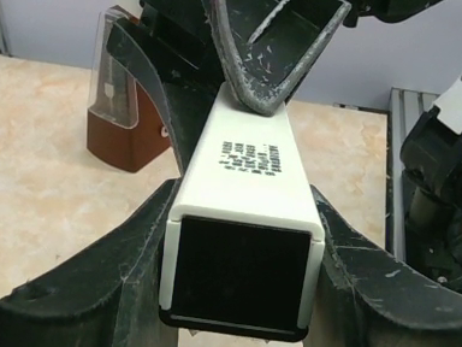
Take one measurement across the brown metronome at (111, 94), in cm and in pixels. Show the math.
Actual size ~ 16.6 cm
Opposite edges: (96, 45), (136, 169)
Apparent size = sqrt((136 - 96)**2 + (169 - 45)**2) = 130 px
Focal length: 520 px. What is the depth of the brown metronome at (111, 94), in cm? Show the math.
Distance from the camera = focal length * actual size / apparent size = 520 * 16.6 / 130 = 66.4 cm
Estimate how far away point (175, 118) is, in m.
0.24
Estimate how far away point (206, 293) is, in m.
0.10
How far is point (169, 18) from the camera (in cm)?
26.8
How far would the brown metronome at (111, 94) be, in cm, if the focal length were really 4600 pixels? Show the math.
Distance from the camera = focal length * actual size / apparent size = 4600 * 16.6 / 130 = 587.4 cm
